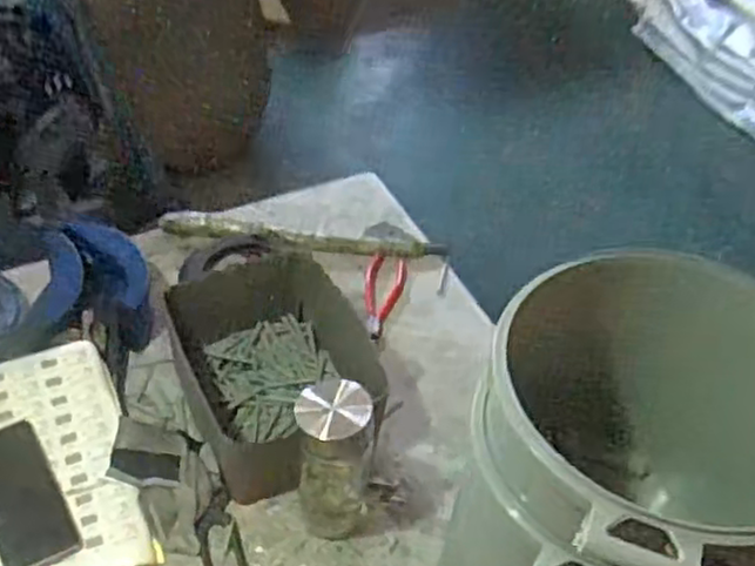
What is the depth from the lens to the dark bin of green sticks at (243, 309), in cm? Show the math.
Opposite edges: (213, 271), (294, 489)
Real size parallel to the image plane ≈ 25.7 cm
Size in pixels = √((294 - 213)² + (489 - 271)²) = 233 px
Focal length ≈ 830 px
Depth = focal length · real size / size in pixels = 830 · 25.7 / 233 = 91.5 cm
